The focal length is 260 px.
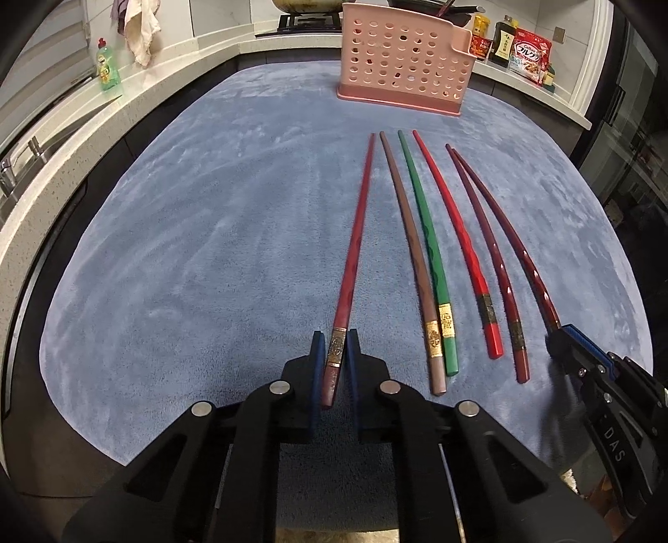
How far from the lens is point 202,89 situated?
40.3 cm

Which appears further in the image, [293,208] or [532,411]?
[293,208]

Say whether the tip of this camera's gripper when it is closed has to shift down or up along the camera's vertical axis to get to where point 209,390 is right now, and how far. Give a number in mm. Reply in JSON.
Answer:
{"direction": "down", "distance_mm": 26}

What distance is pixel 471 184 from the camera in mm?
206

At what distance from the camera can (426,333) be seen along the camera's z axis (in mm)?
130

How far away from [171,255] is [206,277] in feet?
0.12

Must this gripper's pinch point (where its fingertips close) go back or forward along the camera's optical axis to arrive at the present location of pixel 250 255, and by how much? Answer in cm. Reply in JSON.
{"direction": "forward", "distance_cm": 2.1}

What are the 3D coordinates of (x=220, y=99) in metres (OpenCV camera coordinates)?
(-0.176, -0.266, 0.303)

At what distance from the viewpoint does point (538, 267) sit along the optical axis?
16.1 cm

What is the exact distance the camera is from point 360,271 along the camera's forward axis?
15.0cm

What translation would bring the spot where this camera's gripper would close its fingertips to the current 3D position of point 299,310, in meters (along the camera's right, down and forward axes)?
(-0.018, -0.014, 0.005)

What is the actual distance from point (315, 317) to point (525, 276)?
156 millimetres

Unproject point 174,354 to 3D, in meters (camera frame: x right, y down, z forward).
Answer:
(-0.088, 0.046, 0.116)

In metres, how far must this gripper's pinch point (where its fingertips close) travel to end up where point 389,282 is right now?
0.04

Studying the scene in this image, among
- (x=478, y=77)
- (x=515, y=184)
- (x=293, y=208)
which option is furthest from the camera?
(x=478, y=77)

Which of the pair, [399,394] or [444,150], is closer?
[399,394]

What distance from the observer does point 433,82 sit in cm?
26.2

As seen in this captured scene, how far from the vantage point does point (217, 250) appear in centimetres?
15.3

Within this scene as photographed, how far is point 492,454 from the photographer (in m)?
0.05

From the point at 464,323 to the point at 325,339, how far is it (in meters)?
0.08

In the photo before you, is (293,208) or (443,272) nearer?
(443,272)

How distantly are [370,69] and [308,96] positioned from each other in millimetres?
94

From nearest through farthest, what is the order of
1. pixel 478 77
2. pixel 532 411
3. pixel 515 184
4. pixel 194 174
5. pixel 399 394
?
pixel 399 394 → pixel 532 411 → pixel 194 174 → pixel 515 184 → pixel 478 77

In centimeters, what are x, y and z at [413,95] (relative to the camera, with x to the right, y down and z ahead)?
(10.8, -24.1, 28.2)

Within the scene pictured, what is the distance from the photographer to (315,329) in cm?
13.0

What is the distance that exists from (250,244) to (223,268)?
23mm

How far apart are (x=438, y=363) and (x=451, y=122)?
1.052 feet
